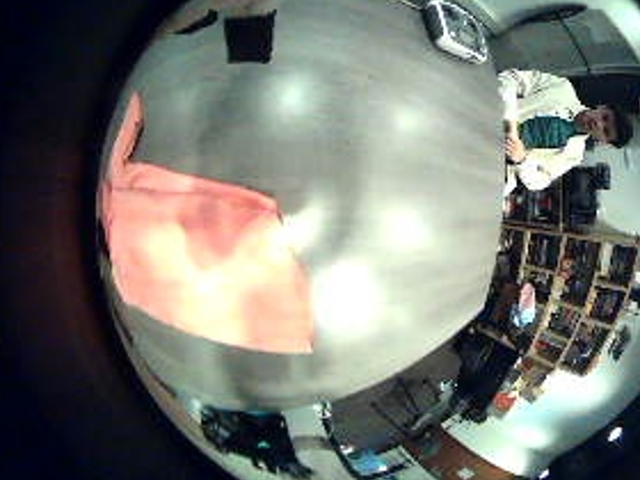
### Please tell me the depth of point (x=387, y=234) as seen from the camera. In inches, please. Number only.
9.4

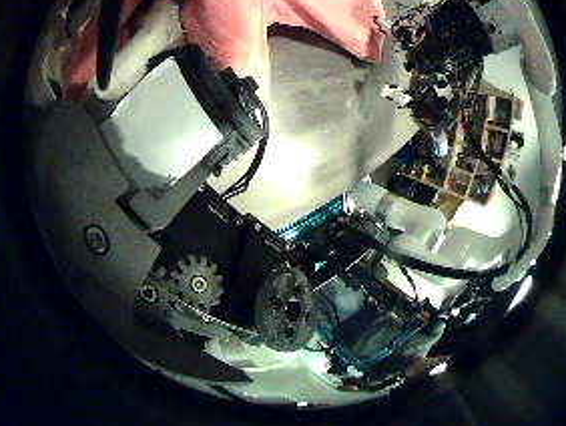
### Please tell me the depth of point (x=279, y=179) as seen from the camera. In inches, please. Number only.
10.6

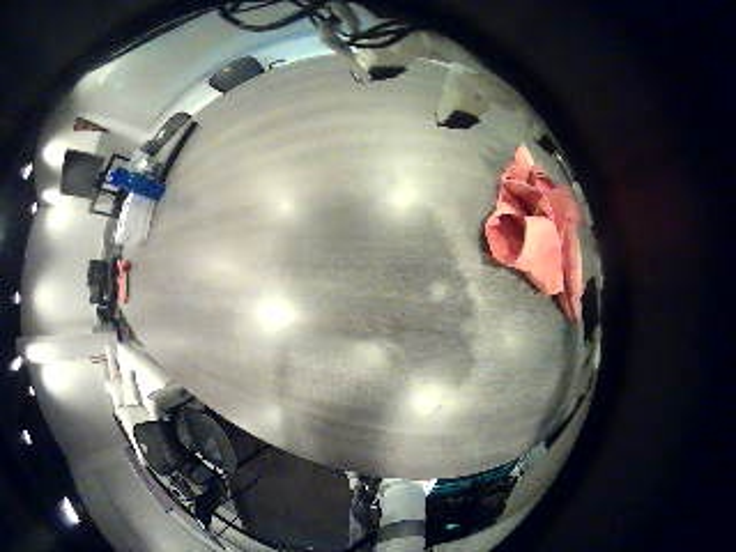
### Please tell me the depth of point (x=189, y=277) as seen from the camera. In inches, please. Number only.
13.3

